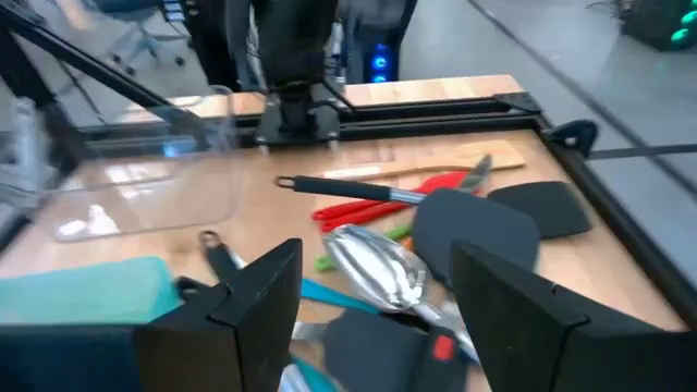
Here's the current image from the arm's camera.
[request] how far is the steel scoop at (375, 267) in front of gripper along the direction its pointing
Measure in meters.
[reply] 0.197 meters
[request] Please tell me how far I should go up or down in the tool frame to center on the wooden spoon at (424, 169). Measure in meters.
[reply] 0.085 meters down
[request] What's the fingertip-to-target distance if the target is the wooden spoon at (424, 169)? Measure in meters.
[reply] 0.399 meters
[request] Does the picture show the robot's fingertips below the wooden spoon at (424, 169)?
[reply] yes
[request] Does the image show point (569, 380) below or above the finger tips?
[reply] below
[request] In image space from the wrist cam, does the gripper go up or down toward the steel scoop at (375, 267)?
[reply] down
